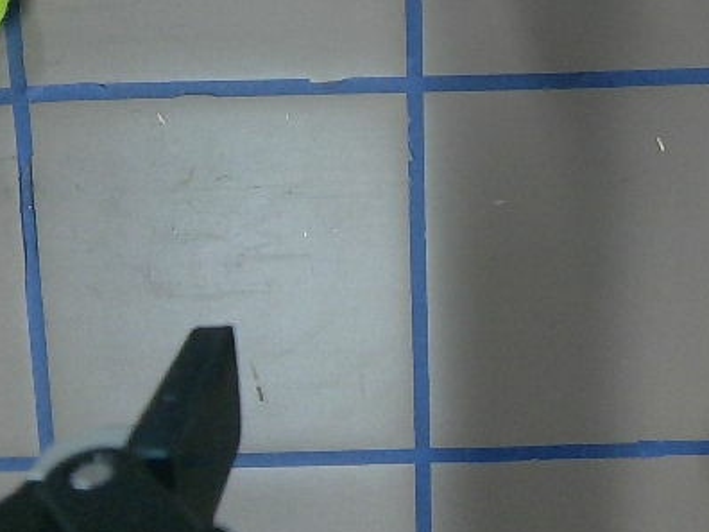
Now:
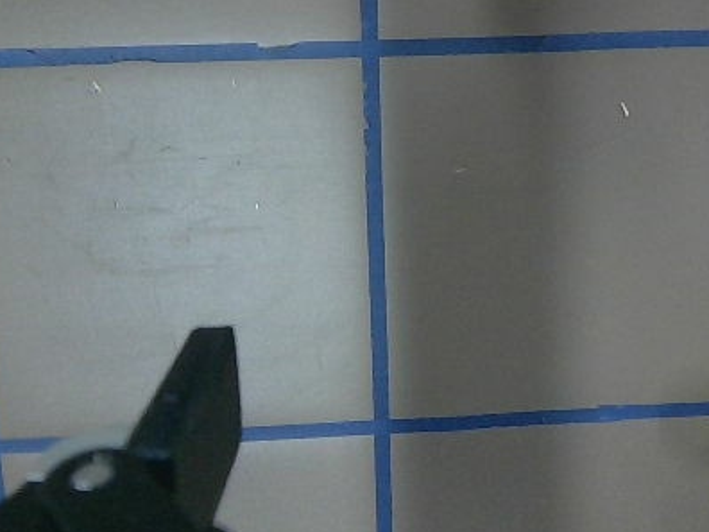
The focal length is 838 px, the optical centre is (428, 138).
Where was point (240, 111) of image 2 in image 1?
[292, 143]
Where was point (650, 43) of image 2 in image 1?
[685, 80]
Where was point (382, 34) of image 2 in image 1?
[426, 71]
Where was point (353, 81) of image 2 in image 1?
[398, 115]
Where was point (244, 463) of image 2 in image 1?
[286, 486]
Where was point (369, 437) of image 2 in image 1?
[411, 466]
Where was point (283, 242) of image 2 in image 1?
[330, 269]
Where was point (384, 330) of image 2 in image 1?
[425, 358]
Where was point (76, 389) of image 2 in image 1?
[130, 409]
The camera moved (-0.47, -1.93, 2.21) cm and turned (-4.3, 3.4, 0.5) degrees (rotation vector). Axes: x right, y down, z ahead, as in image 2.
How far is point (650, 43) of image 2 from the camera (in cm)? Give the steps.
In image 1: (685, 80)
Lens distortion: small
Without the rotation = (685, 80) rotated by (4.3, -3.4, -0.5) degrees = (633, 16)
Shift in y = 16 - 43 = -27 px
Pixels from centre = 16 - 138 = -122 px
Depth = (focal length × move down - pixels from centre × move ahead) / shift = (838 × (-1.93) - (-122) × 2.21) / (-27) = (-1617.34 - (-269.62)) / (-27) = -1347.72 / (-27) = 49.9 cm
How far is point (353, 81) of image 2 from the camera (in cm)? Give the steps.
In image 1: (398, 115)
Lens distortion: small
Without the rotation = (398, 115) rotated by (4.3, -3.4, -0.5) degrees = (347, 52)
Shift in y = 52 - 81 = -29 px
Pixels from centre = 52 - 138 = -86 px
Depth = (focal length × move down - pixels from centre × move ahead) / shift = (838 × (-1.93) - (-86) × 2.21) / (-29) = (-1617.34 - (-190.06)) / (-29) = -1427.28 / (-29) = 49.2 cm
